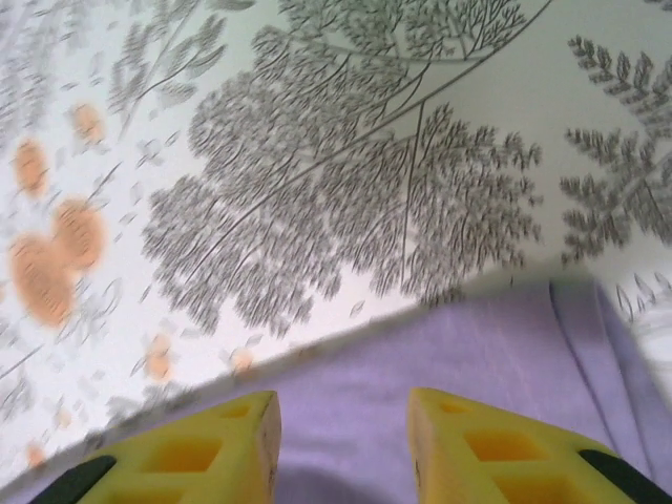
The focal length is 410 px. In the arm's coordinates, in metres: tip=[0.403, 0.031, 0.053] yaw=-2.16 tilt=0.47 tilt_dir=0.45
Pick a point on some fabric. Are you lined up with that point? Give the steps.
Fabric: pixel (544, 352)
Going straight down, the gripper lands at: (396, 337)
Gap right in the image ≈ 0.043 m
Gap up in the image ≈ 0.001 m
Image right, in the arm's axes = (cos(yaw), sin(yaw)) = (cos(-2.16), sin(-2.16)) = (-0.556, -0.831)
Image up, in the arm's axes = (-sin(yaw), cos(yaw)) = (0.831, -0.556)
Move = gap right · image right + gap up · image up = 0.043 · (-0.556, -0.831) + 0.001 · (0.831, -0.556) = (-0.023, -0.036) m
Target = tip + move = (0.403, 0.031) + (-0.023, -0.036) = (0.380, -0.005) m
Length of the move = √((-0.023)² + (-0.036)²) = 0.043 m
Lined up (within 0.02 m)? 0.043 ≥ 0.02, so no
